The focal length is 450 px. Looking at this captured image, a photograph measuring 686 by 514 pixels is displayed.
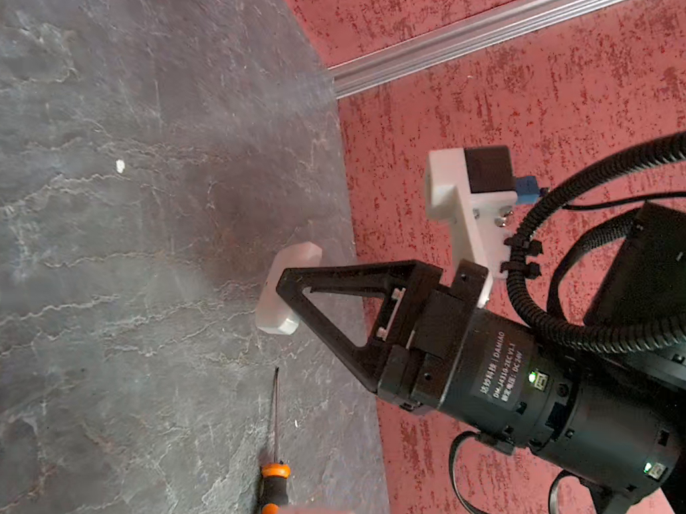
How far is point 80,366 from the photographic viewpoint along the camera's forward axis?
0.606ft

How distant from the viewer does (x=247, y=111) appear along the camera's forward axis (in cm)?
39.9

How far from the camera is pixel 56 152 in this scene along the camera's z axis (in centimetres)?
19.9

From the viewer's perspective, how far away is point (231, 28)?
0.397m

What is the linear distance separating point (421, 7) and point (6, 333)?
0.644 meters

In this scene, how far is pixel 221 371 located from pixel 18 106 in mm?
168

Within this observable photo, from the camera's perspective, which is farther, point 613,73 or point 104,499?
point 613,73

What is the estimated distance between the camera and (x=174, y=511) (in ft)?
0.710

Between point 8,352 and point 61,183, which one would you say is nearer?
point 8,352

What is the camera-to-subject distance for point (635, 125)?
25.13 inches

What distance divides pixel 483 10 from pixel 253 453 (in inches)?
25.65

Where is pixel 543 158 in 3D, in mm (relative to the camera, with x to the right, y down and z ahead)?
(285, -127, 669)

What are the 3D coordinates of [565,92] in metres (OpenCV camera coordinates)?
(0.313, -0.212, 0.672)

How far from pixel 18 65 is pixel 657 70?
0.730 meters

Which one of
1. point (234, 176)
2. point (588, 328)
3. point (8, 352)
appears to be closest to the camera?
point (8, 352)

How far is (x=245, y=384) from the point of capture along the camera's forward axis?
305mm

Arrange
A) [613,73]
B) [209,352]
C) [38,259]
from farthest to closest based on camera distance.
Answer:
1. [613,73]
2. [209,352]
3. [38,259]

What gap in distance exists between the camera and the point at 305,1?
609 millimetres

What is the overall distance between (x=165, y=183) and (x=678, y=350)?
0.876 ft

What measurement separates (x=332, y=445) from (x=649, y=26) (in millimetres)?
664

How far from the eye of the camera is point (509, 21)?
27.06 inches

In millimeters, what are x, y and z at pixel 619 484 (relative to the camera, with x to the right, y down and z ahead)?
(126, 98, 199)
